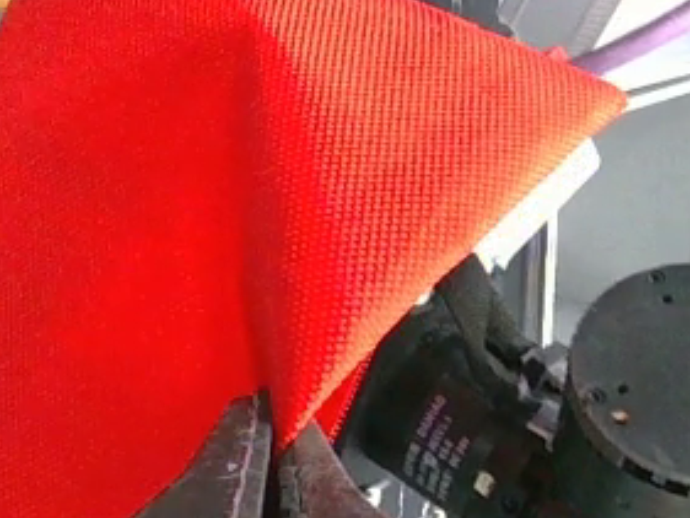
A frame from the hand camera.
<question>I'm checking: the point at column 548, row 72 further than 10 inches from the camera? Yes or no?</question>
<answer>No.</answer>
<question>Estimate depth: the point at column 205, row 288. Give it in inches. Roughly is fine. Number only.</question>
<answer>6</answer>
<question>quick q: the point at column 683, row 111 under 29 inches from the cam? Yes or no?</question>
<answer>Yes.</answer>
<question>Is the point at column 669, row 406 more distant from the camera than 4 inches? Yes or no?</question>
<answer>Yes.</answer>
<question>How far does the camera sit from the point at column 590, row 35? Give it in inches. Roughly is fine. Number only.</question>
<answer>14</answer>
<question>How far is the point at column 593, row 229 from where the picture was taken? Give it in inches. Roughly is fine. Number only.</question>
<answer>25</answer>
